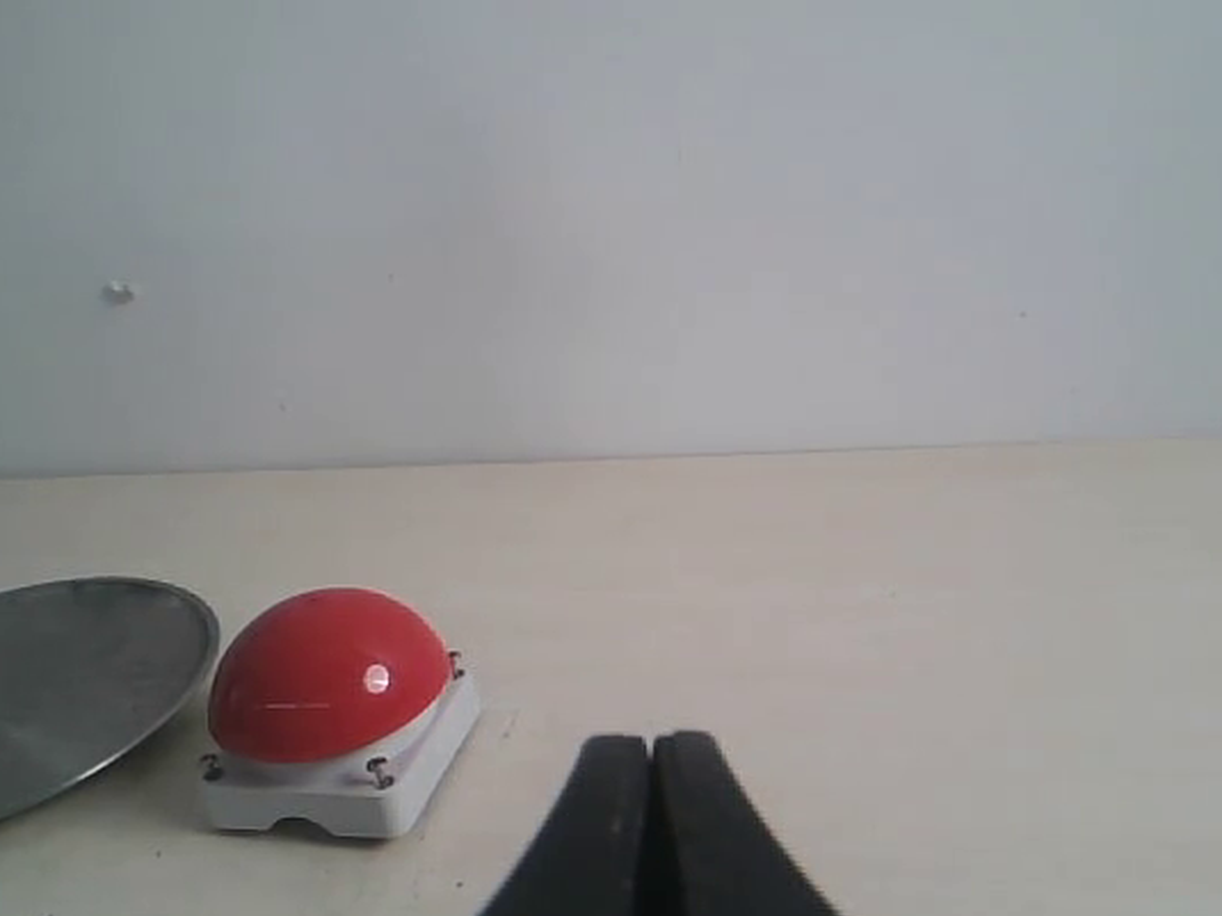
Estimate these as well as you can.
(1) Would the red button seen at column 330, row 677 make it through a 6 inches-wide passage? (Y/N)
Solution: Y
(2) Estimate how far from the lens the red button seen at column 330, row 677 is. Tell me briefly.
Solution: The red button seen at column 330, row 677 is at a depth of 15.9 inches.
